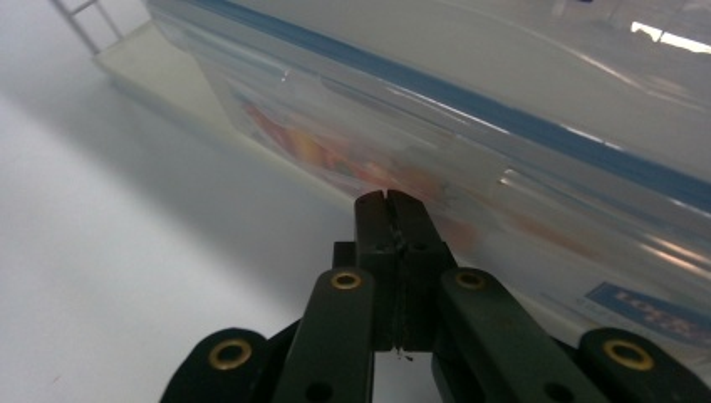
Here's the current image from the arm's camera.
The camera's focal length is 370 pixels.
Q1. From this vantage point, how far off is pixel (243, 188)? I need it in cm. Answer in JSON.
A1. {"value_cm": 16.6}

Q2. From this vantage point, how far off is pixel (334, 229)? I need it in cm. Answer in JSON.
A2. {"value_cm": 15.1}

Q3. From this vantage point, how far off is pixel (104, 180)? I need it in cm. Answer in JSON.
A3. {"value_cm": 17.5}

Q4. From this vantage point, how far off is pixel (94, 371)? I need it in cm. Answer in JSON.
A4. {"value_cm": 13.0}

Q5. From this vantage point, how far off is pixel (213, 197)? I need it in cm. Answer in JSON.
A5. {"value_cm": 16.5}

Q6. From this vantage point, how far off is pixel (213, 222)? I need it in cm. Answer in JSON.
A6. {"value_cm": 15.8}

